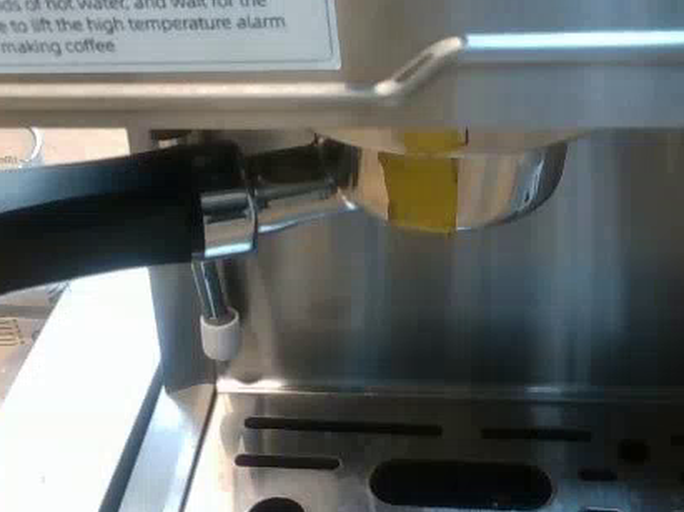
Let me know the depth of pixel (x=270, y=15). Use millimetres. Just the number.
152
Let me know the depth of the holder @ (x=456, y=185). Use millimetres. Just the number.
206
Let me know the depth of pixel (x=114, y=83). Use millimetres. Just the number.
162
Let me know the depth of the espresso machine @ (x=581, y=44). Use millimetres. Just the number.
149
